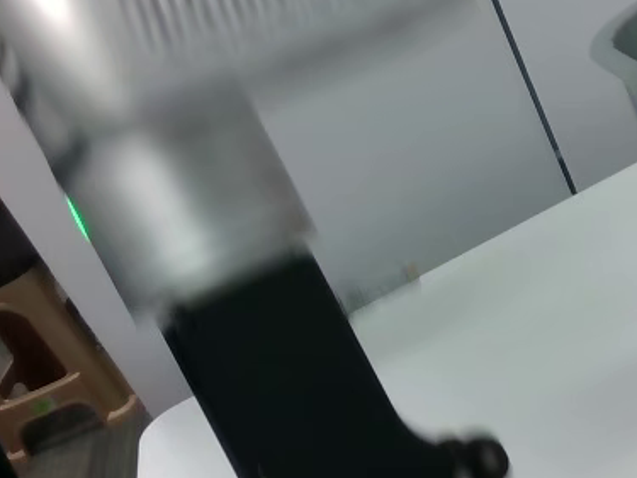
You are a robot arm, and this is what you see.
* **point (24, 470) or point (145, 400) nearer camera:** Point (145, 400).
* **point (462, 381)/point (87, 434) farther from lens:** Point (87, 434).
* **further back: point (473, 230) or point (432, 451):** Point (473, 230).
